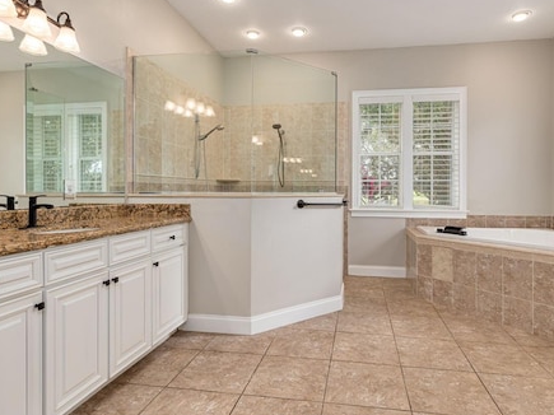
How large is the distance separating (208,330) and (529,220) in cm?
371

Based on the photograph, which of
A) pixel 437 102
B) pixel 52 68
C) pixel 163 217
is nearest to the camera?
pixel 52 68

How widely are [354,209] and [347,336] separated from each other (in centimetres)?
202

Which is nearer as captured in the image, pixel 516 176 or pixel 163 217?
pixel 163 217

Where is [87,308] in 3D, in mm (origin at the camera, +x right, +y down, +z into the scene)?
(-867, 466, 1703)

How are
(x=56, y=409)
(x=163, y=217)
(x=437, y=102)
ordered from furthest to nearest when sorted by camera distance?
(x=437, y=102) → (x=163, y=217) → (x=56, y=409)

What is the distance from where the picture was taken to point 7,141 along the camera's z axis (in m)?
1.91

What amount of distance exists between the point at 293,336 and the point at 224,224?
970 millimetres

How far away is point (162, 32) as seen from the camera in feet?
10.5

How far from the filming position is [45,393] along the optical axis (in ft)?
4.90

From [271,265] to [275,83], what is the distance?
5.92 ft

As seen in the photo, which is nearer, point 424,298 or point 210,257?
point 210,257

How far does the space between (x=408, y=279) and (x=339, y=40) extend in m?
2.98

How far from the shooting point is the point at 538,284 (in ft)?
7.96

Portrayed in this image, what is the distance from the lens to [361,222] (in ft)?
13.9

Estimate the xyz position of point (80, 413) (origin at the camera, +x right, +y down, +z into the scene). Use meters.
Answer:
(-0.93, 0.99, 1.80)

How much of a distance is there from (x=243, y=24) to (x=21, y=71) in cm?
232

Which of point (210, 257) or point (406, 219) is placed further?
point (406, 219)

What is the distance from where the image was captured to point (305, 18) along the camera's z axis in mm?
3443

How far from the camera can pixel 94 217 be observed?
2441 mm

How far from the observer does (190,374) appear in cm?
209

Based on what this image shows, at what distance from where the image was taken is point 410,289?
3.62 m

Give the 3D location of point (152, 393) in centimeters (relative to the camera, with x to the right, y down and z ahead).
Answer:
(-64, 98, 192)
